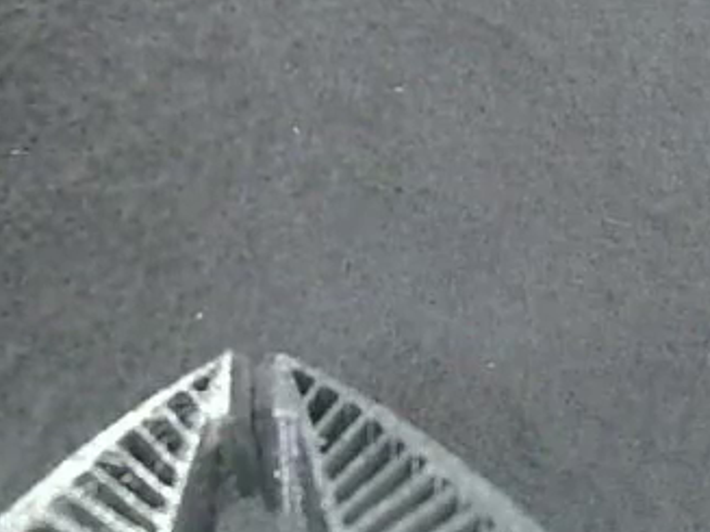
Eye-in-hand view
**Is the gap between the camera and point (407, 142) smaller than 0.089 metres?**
Nope

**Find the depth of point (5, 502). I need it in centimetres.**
Roughly 15.8 centimetres

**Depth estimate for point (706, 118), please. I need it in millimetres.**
Roughly 221 millimetres

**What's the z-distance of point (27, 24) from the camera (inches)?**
Roughly 7.1 inches

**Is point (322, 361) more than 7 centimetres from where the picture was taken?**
Yep

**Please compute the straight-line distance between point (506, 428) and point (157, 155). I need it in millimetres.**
Roughly 83 millimetres

